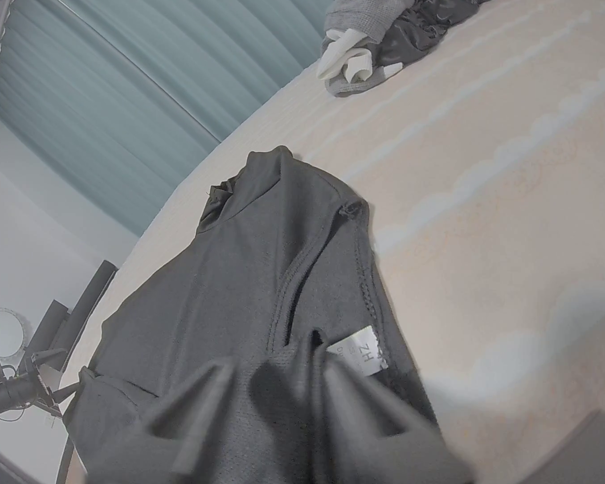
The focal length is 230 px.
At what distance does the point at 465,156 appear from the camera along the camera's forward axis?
0.112 metres

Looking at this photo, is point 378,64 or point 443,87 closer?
point 443,87

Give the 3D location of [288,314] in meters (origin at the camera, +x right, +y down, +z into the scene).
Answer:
(-0.007, 0.039, 0.123)

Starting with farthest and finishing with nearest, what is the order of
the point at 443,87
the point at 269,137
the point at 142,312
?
the point at 269,137, the point at 142,312, the point at 443,87

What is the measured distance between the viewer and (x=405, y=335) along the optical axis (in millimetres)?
85

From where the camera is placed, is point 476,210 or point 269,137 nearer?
point 476,210

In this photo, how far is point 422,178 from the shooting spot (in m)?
0.125

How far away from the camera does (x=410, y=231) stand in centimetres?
11.2

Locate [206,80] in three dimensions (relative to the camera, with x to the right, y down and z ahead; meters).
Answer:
(-0.618, -1.088, 1.262)

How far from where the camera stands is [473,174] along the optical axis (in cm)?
10.3

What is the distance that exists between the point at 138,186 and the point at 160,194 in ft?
0.785

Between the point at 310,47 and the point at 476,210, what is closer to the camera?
the point at 476,210

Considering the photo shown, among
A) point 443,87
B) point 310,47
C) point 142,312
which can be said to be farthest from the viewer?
point 310,47

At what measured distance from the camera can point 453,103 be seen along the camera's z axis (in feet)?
0.467

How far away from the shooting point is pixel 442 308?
0.081 m

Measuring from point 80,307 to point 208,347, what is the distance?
2424 millimetres

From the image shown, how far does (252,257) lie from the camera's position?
7.22 inches

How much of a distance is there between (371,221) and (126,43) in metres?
2.006

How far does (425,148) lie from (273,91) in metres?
1.530

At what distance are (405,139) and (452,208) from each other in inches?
3.14

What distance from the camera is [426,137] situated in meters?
0.142

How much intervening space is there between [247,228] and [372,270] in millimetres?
145

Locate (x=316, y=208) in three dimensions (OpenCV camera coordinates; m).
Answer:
(0.010, -0.024, 0.164)
